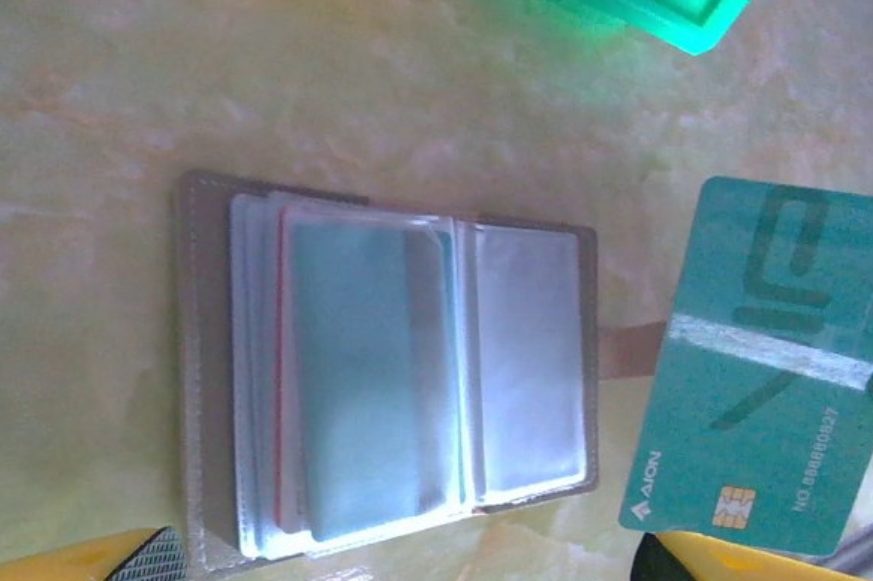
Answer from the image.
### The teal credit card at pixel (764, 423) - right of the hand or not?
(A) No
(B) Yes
(B) Yes

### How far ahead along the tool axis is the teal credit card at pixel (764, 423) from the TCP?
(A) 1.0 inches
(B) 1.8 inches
(B) 1.8 inches

